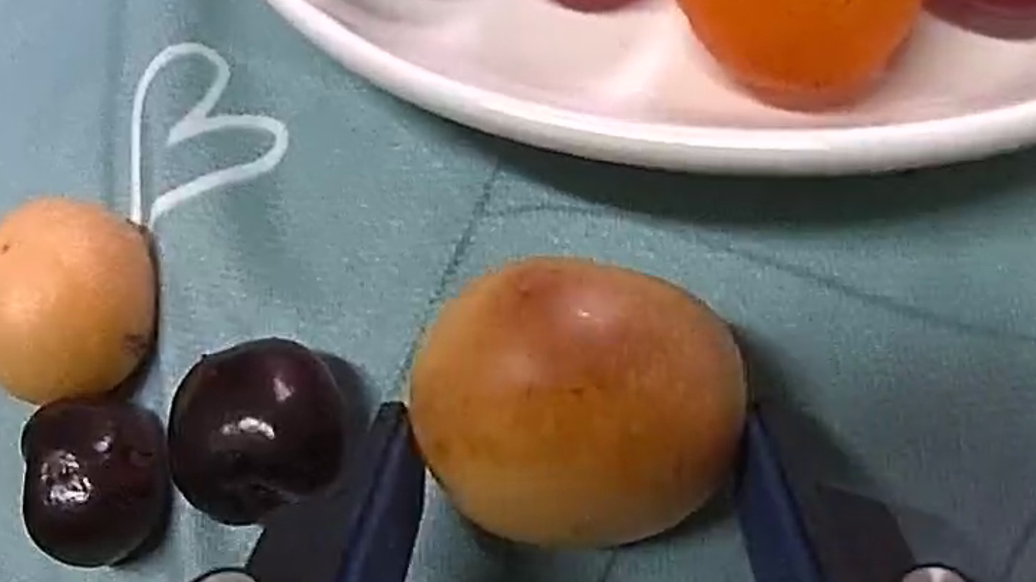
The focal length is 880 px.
If a spotlight crossed the photo starting at the left edge, would it light the round tan fruit at (59, 300) before or after lighting the centre?
(A) after
(B) before
Answer:
(B)
When the oval yellow-orange fruit at (578, 403) is pulled away from the round tan fruit at (59, 300), which side of the oval yellow-orange fruit at (578, 403) goes last, right or left?
(A) left
(B) right
Answer:
(A)
